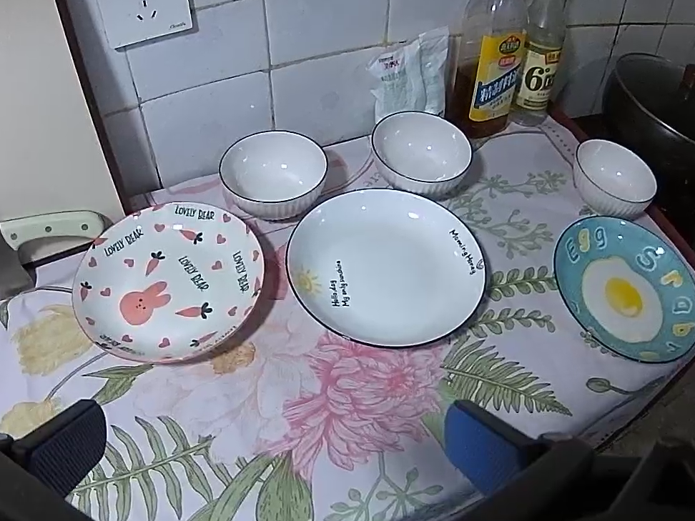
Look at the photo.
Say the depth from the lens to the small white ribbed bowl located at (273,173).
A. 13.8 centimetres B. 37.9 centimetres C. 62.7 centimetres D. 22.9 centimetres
C
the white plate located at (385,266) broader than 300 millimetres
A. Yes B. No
B
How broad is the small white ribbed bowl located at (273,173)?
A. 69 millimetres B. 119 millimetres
B
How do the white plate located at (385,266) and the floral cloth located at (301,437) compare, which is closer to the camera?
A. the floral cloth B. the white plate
A
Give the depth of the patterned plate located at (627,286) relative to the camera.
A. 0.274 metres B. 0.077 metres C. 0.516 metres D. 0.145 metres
C
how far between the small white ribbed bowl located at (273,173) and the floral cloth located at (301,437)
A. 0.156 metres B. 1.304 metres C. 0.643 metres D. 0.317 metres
D
